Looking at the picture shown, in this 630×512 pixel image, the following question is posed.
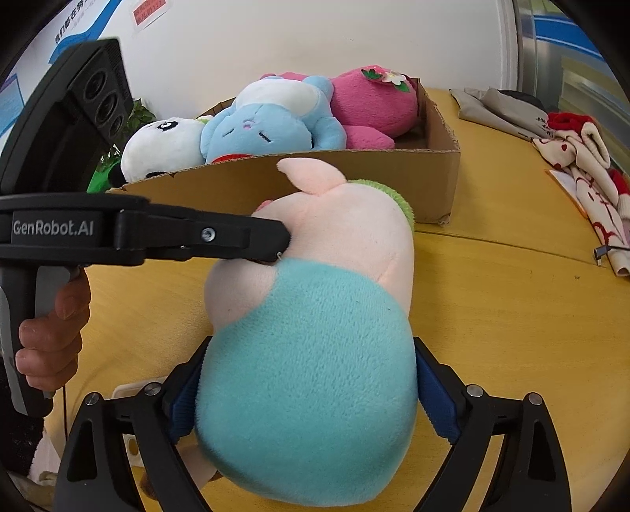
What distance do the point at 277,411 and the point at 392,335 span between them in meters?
0.05

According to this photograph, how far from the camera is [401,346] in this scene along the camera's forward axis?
8.5cm

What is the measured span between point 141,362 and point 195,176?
0.613ft

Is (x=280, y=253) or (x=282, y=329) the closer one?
(x=282, y=329)

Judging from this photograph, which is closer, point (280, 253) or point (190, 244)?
point (190, 244)

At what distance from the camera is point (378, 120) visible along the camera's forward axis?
258 mm

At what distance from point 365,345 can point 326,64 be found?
37.53 inches

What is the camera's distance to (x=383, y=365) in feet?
0.25

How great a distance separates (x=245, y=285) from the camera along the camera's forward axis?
9.1 cm

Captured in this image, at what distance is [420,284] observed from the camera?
16.9cm

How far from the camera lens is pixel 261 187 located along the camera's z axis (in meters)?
0.21

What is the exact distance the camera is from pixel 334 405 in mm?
67

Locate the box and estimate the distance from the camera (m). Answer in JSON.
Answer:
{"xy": [433, 177], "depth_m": 0.156}

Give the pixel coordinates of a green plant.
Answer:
(114, 158)

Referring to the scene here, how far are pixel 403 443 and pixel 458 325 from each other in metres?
0.10

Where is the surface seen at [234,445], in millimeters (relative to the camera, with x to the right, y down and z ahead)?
(-26, 59, 62)

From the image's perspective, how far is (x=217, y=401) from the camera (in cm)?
7.1

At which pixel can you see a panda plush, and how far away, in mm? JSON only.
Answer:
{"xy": [158, 150], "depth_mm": 220}

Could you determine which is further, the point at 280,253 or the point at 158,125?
the point at 158,125

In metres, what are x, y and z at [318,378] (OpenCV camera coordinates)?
(0.002, 0.034, 0.071)
